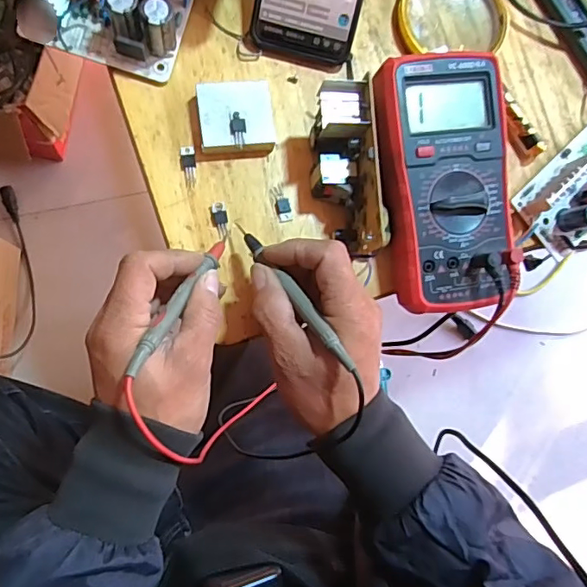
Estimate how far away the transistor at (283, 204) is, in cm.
39.9
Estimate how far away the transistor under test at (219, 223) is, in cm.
39.1
